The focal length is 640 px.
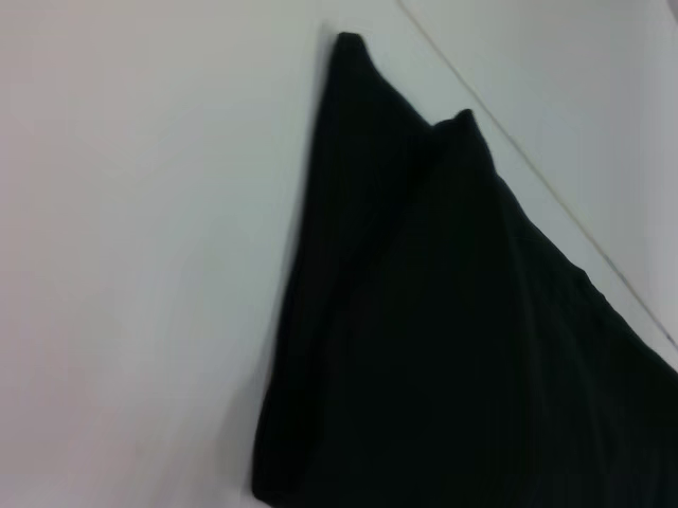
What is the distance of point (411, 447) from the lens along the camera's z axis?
25.0 centimetres

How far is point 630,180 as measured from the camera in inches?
23.08

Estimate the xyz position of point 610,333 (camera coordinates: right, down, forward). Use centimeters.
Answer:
(19.2, 5.3, 45.0)

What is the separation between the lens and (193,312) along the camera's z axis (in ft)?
0.649

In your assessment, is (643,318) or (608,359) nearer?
(608,359)

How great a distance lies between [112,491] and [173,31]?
0.146 meters

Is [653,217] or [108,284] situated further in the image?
[653,217]

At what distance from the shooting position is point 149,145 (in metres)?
0.200

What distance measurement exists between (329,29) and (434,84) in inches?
3.25

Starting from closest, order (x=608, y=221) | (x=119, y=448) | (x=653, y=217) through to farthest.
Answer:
(x=119, y=448), (x=608, y=221), (x=653, y=217)

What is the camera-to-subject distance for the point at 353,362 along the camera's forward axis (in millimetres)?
236

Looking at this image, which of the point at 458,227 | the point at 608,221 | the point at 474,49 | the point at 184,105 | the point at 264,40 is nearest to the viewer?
the point at 184,105

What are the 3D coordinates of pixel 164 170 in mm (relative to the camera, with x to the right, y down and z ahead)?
(-52, -27, 202)

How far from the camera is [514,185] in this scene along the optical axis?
1.296ft

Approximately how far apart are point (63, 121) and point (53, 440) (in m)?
0.086

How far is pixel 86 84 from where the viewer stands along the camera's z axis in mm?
189

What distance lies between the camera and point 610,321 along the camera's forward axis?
45.2cm

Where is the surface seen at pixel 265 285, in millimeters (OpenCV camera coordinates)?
(-23, 10, 223)

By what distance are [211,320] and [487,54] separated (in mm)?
289

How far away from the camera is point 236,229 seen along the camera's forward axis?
0.718 feet

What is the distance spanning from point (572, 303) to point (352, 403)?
24.0 centimetres

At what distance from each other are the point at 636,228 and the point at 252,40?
0.438 metres

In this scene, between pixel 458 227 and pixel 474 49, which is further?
pixel 474 49
